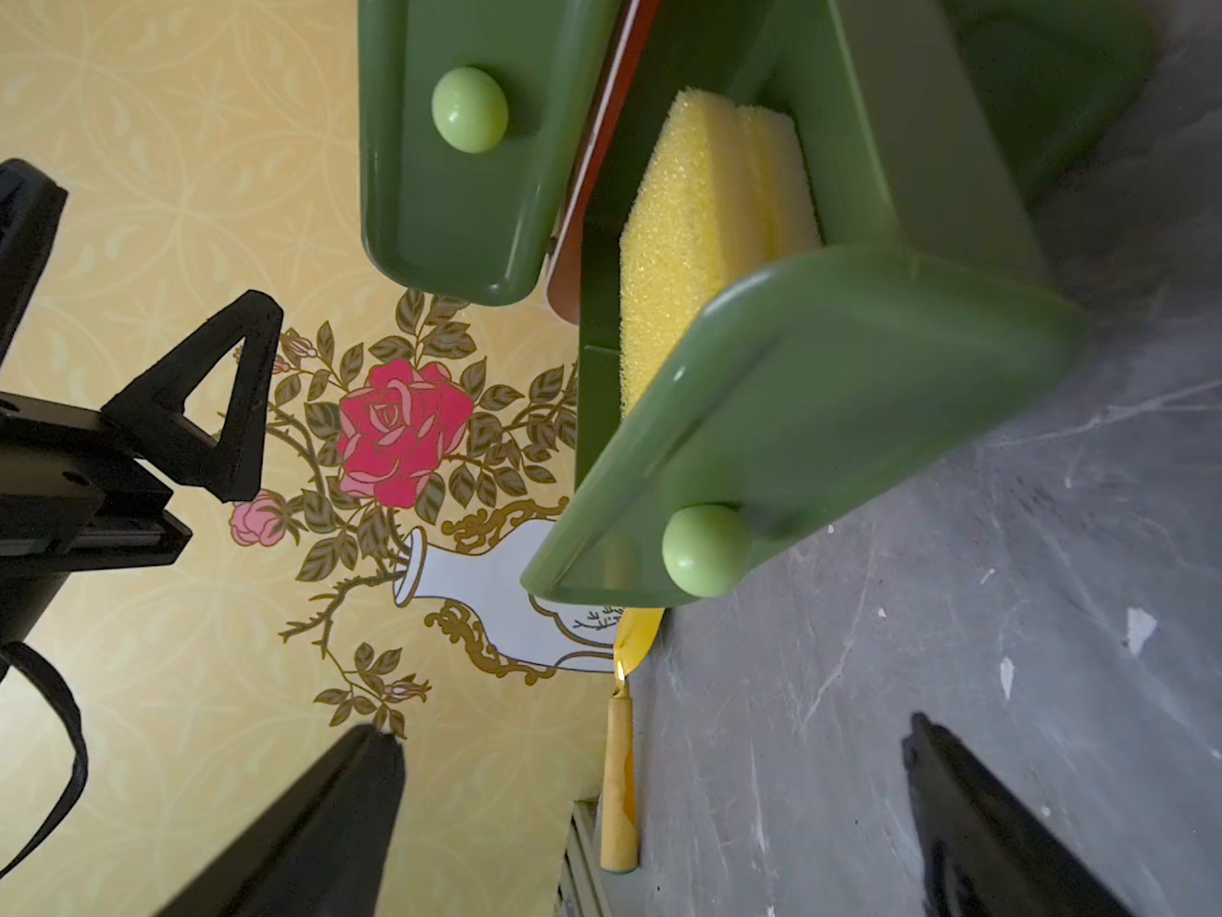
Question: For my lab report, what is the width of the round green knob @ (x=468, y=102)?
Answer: 2.4 cm

